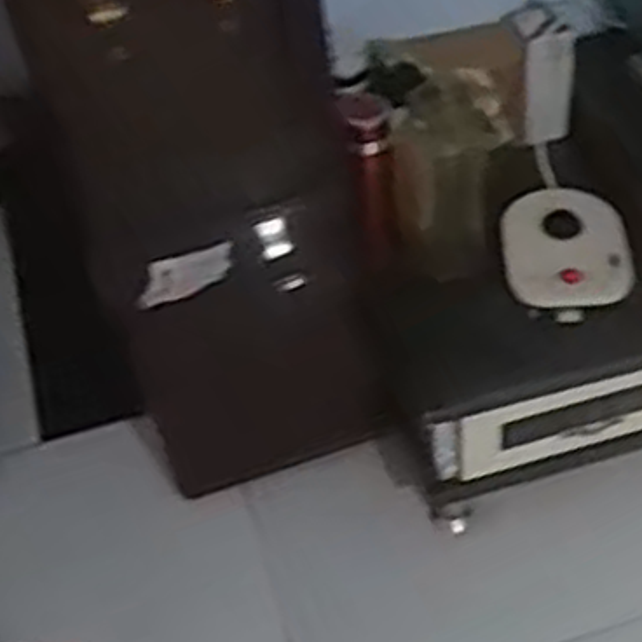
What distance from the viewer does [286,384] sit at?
173.2cm

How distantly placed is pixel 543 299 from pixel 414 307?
0.182 meters

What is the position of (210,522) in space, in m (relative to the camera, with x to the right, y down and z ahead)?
(-0.159, 0.294, 1.787)

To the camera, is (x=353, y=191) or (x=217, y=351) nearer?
(x=353, y=191)

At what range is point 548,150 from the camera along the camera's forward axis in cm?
173.1

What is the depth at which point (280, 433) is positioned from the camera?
68.58 inches

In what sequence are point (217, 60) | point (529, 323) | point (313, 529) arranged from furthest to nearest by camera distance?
point (313, 529) > point (529, 323) > point (217, 60)

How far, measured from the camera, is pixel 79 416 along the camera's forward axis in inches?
75.35

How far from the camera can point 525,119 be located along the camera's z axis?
173.2cm

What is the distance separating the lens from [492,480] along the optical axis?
1602 mm

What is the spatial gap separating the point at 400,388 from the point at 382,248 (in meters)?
0.197

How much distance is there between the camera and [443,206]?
1.557m

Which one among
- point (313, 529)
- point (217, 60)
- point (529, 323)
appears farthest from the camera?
point (313, 529)

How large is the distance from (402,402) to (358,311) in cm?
13.9

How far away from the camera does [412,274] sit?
1.613 m

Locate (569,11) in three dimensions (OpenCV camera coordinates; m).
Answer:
(0.353, -0.440, 1.699)

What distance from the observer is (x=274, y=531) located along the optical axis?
1.757 m

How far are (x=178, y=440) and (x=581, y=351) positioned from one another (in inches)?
24.44

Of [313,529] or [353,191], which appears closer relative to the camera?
[353,191]

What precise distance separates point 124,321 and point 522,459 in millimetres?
615

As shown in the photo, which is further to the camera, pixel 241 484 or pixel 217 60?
pixel 241 484

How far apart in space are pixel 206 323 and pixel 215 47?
489 mm

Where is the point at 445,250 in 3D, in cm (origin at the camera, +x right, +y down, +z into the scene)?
(16.4, -9.3, 157.7)
